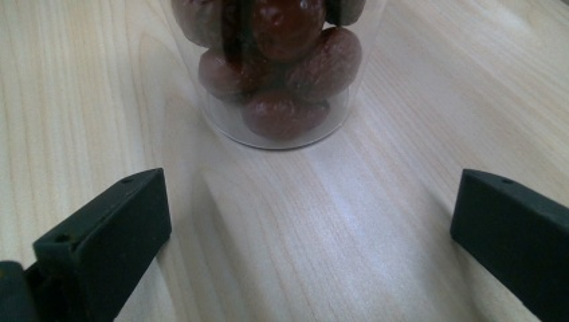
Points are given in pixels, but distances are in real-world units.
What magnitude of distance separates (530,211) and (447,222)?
3.8 cm

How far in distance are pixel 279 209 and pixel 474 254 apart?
0.189 ft

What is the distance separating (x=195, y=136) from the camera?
0.112 metres

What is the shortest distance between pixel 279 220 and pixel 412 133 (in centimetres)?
6.2

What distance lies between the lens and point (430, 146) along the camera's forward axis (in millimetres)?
110

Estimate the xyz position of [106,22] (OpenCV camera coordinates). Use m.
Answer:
(-0.087, -0.068, 0.143)

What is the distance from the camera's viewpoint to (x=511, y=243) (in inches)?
2.56

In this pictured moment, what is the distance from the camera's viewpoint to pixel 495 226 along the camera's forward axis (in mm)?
69

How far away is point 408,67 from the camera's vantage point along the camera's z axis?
12.9 cm

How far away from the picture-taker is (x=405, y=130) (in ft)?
0.373

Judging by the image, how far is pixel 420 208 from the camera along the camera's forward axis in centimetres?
9.9

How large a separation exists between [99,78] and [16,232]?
67mm

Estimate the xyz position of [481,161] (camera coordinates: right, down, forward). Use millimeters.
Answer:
(73, 0, 108)

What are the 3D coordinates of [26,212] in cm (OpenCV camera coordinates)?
(-8.8, 1.8, 9.9)

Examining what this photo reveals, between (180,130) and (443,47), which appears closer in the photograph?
(180,130)

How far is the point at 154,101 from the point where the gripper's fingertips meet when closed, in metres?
0.070

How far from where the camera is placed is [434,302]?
0.086 metres

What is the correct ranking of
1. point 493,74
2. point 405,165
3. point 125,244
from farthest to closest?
point 493,74 → point 405,165 → point 125,244

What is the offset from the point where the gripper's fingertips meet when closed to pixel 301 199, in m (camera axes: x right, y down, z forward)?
(-0.003, 0.007, -0.012)

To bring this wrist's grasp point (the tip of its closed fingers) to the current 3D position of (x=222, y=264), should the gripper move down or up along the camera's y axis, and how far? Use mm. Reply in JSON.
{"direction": "down", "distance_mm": 26}

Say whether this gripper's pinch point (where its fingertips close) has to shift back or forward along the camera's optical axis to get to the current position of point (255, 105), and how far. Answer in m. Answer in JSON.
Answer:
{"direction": "back", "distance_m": 0.019}

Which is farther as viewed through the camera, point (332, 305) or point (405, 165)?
point (405, 165)

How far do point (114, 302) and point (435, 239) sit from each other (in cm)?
9.2

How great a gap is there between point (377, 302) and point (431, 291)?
0.017 meters

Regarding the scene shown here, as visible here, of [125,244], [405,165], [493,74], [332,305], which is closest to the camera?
[125,244]

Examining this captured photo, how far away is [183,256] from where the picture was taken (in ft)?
0.302

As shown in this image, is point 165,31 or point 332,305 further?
point 165,31
